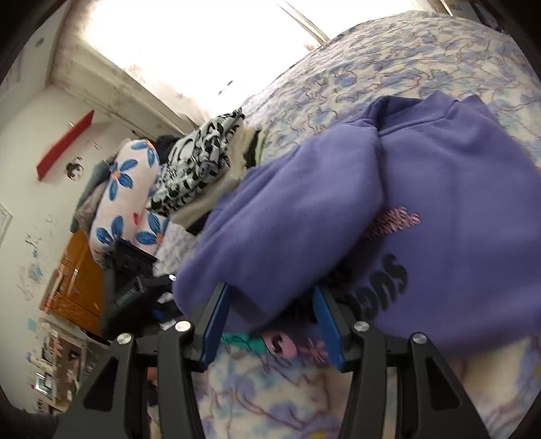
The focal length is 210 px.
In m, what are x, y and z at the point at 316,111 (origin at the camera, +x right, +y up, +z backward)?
(0.101, 0.271, -0.398)

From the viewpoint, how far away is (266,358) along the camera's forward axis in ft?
0.617

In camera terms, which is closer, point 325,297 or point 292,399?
point 325,297

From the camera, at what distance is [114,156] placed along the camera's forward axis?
0.839 m

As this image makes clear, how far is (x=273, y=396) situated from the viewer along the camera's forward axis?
153mm

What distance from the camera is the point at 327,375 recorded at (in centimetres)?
13.6

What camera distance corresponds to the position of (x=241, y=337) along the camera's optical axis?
0.190m

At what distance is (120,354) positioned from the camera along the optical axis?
0.179 feet

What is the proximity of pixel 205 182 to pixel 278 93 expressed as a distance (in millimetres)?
503

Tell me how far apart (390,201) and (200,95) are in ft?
5.000

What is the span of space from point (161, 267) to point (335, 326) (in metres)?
0.733

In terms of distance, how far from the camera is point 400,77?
0.805 feet

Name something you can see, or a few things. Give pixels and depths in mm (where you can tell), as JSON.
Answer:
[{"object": "floral bedspread", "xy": [405, 60]}, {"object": "flowered pillow", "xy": [128, 196], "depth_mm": 744}, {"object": "sweatshirt", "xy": [456, 202]}]

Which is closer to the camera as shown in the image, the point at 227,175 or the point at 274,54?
the point at 227,175

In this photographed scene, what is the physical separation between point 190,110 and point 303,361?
1557mm

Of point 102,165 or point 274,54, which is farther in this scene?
point 274,54

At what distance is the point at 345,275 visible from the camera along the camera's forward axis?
149 mm

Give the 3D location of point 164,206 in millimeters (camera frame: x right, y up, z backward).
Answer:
(-289, 71, -503)
